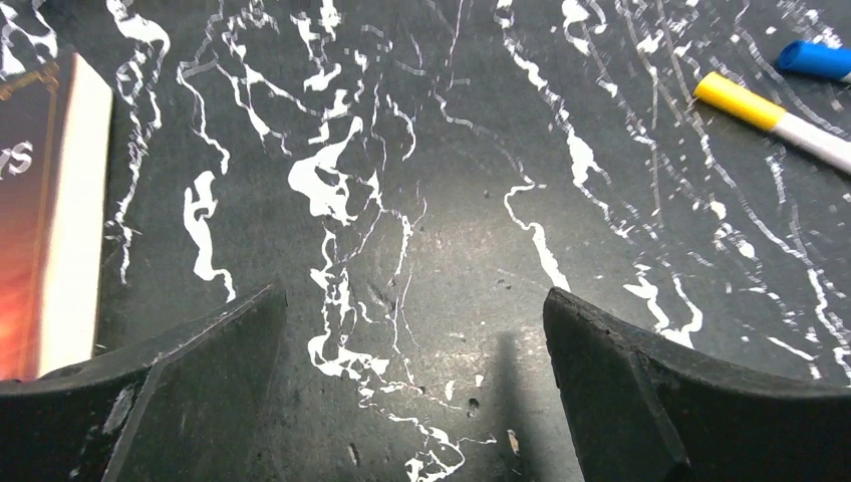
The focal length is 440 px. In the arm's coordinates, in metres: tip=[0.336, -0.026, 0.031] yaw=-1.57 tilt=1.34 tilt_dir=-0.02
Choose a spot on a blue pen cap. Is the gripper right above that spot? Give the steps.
Blue pen cap: at (820, 60)
Where the gripper would land: (407, 320)
Offset right in the image ≈ 0.223 m
Offset up in the image ≈ 0.146 m
Image right, in the arm's axes = (cos(yaw), sin(yaw)) = (cos(-1.57), sin(-1.57)) = (0.001, -1.000)
Image up, in the arm's axes = (-sin(yaw), cos(yaw)) = (1.000, 0.001)
Move = offset right × image right + offset up × image up = 0.223 × (0.001, -1.000) + 0.146 × (1.000, 0.001) = (0.146, -0.223) m
Target = tip + move = (0.336, -0.026) + (0.146, -0.223) = (0.482, -0.249) m
Length of the move = √(0.146² + (-0.223)²) = 0.267 m
Lined up (within 0.02 m)? 0.267 ≥ 0.02, so no
